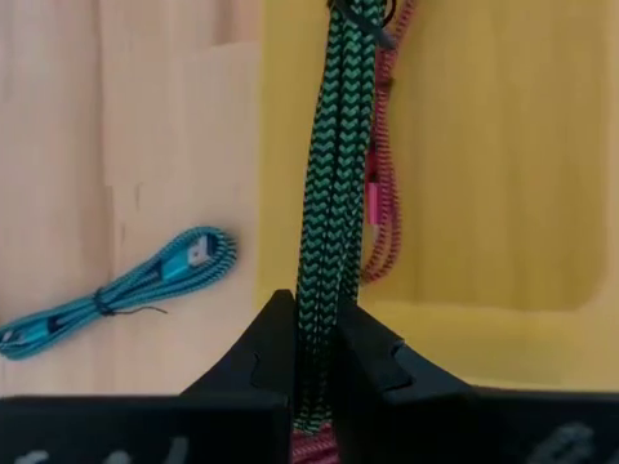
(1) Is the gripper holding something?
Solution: Yes, it is holding a green and black braided bundle.
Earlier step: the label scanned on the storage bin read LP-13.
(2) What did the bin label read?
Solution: LP-13
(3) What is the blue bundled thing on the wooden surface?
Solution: It is a coiled braided cable held with a dark tie.
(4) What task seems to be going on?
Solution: The gripper seems to be moving bundled cables into or out of a yellow tray.
(5) Looking at this photo, what's the depth of the spot at <48, 248>?
Solution: 23.0 cm
(6) Check: the yellow tray located at <504, 155> nearer than 10 cm to camera?
Solution: No
